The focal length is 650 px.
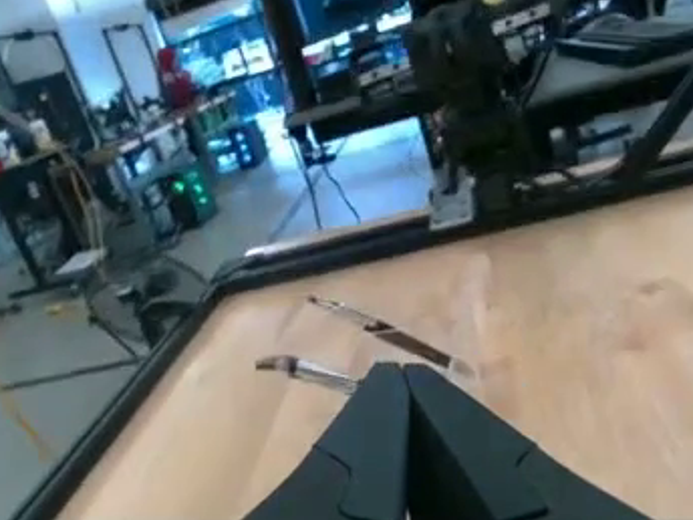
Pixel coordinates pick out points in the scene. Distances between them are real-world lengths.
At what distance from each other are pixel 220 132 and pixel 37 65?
1.433 meters

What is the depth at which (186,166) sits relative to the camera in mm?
4785

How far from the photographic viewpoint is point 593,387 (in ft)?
1.474

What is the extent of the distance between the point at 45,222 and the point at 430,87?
4495 millimetres

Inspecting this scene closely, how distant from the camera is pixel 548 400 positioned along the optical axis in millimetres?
452

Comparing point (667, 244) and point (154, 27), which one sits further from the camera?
point (154, 27)

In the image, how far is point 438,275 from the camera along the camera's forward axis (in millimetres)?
715

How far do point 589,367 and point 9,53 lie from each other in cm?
524.9

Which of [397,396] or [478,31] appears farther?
[478,31]

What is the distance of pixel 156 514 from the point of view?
0.466 m

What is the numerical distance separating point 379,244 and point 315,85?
0.537 metres

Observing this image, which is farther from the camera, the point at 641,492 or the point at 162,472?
the point at 162,472

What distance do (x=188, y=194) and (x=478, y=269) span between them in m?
4.284

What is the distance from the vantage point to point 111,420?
606mm

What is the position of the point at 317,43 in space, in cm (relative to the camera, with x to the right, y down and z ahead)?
(-5.5, -39.9, 121.1)

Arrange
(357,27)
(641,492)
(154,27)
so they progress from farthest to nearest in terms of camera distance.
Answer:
(154,27) > (357,27) > (641,492)

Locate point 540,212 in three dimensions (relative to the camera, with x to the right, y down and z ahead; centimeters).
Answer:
(22.4, -5.4, 76.1)

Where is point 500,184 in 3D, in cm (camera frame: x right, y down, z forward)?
(17.8, -8.7, 76.0)

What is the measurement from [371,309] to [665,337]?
293 mm

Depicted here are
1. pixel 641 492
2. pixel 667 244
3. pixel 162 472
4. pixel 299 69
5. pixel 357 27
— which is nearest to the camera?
pixel 641 492

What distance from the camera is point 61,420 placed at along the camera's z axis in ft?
8.986

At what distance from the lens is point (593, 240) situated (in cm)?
67.2

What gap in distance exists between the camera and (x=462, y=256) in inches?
29.18
